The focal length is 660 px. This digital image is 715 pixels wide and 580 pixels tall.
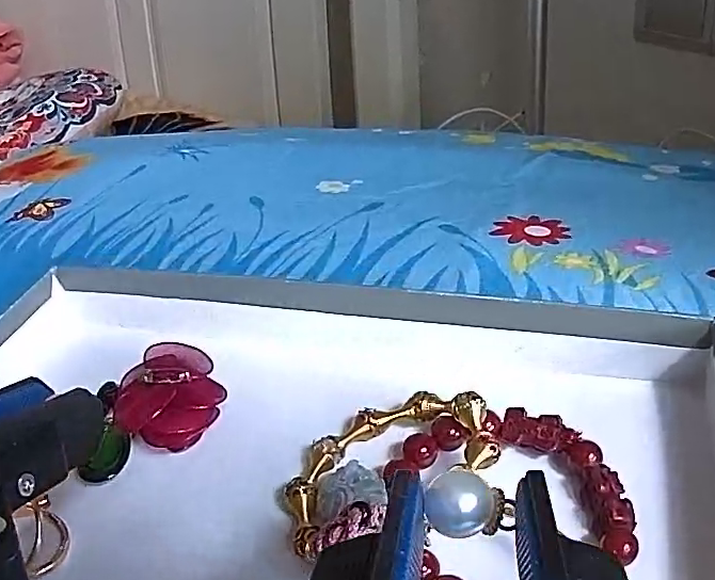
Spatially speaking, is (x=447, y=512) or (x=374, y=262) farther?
(x=374, y=262)

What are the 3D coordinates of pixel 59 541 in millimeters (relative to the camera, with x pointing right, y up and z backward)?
(-103, -81, -194)

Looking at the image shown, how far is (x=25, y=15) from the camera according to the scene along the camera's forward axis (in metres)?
1.071

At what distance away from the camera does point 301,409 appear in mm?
234

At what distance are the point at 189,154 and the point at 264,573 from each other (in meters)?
0.339

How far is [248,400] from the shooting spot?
0.240 metres

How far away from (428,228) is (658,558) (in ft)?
0.717

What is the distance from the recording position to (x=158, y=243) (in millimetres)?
369

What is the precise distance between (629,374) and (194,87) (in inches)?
34.53

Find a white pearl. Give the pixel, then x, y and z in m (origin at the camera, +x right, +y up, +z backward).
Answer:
[460, 506], at (0.019, -0.041, -0.118)

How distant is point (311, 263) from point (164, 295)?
0.082 meters

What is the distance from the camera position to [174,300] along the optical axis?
10.84 inches

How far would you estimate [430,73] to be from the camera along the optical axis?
80.5cm

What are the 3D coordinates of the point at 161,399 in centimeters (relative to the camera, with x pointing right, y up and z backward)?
(-6.8, -3.6, -21.9)

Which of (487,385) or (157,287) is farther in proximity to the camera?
(157,287)

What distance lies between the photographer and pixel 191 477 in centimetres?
21.4

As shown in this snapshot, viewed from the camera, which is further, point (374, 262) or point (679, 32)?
point (679, 32)

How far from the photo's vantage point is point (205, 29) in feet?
2.920
